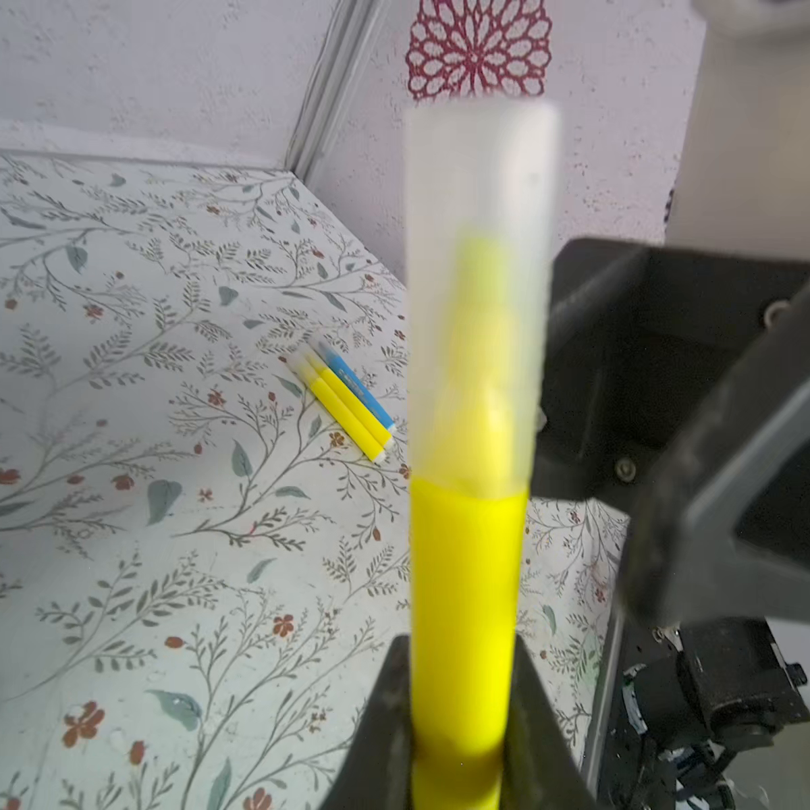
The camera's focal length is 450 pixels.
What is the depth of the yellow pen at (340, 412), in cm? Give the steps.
Physical size: about 12.9 cm
Opposite edges: (291, 357), (380, 457)
Size in pixels = sqrt((380 - 291)^2 + (457 - 357)^2) = 134 px
Depth = focal length * physical size / size in pixels = 450 * 12.9 / 134 = 43.3 cm
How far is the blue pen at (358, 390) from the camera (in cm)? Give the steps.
Physical size: about 12.5 cm
Opposite edges: (315, 338), (391, 429)
Size in pixels = sqrt((391 - 315)^2 + (429 - 338)^2) = 119 px
Depth = focal length * physical size / size in pixels = 450 * 12.5 / 119 = 47.3 cm
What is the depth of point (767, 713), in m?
0.33
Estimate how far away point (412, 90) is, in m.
0.66
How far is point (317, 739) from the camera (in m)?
0.27
